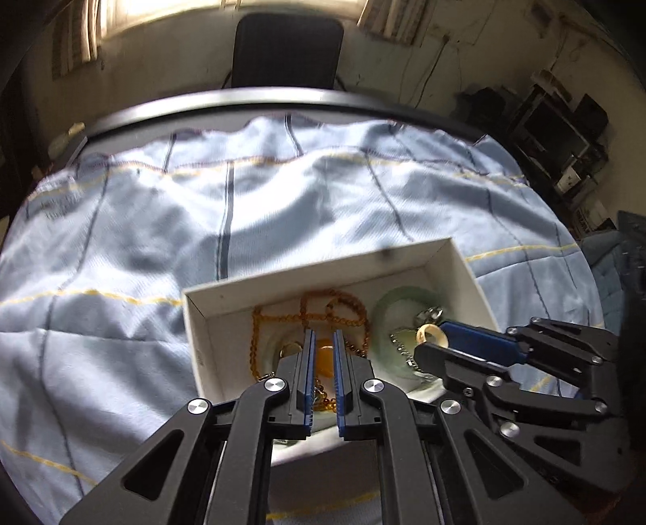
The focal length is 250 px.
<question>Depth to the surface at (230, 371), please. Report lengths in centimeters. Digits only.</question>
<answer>13.9</answer>
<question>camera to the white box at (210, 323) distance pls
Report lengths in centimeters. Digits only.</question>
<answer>15.0</answer>
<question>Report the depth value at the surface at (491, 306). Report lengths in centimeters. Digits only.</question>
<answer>19.4</answer>
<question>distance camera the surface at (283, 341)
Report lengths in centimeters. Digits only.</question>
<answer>15.2</answer>
